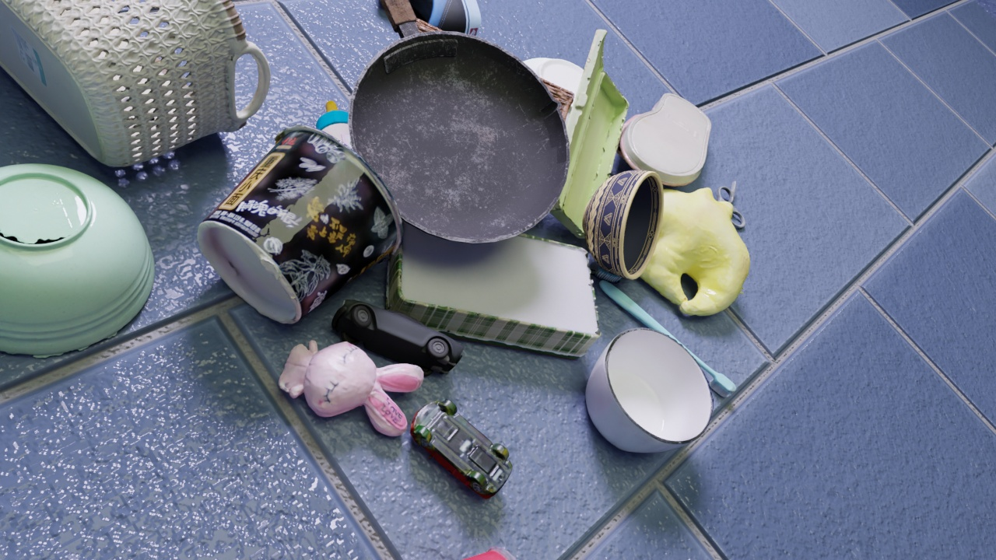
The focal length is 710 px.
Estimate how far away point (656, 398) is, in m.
0.63
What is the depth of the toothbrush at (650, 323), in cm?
76.0
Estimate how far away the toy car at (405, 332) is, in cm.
60.8
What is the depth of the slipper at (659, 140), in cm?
92.2
